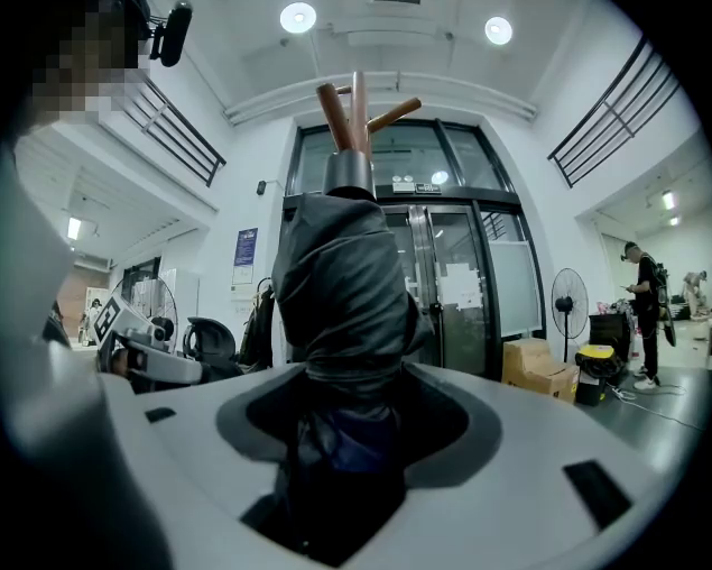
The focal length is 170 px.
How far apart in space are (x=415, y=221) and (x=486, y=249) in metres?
0.94

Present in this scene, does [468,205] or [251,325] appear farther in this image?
[468,205]

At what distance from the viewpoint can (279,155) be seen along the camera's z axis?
191.3 centimetres

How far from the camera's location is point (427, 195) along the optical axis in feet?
6.14

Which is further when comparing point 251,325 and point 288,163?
point 288,163

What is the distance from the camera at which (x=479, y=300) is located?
1.72 m

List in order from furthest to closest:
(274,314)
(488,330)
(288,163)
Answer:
1. (288,163)
2. (488,330)
3. (274,314)

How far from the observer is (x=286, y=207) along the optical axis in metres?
2.02

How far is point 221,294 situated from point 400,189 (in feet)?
8.18

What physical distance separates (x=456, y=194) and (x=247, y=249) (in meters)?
2.66

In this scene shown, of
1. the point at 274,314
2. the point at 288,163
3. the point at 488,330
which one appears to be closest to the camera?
the point at 274,314

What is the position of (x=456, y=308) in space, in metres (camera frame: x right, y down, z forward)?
(1.135, 0.261, 1.736)

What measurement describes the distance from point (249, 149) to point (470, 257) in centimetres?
360.1

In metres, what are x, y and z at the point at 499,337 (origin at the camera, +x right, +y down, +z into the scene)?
(1.641, 0.603, 1.554)

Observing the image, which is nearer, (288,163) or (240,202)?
(240,202)

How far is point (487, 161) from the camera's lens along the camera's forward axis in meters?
2.11

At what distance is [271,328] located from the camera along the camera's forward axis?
1263 millimetres

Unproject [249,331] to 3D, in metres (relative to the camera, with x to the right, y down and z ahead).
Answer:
(-1.014, 0.446, 1.436)

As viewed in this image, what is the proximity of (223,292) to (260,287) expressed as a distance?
1.815 ft

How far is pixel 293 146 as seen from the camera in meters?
2.21

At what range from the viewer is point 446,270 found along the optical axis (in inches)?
71.06

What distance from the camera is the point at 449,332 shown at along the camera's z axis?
5.587 ft

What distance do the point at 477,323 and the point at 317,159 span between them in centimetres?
325.2
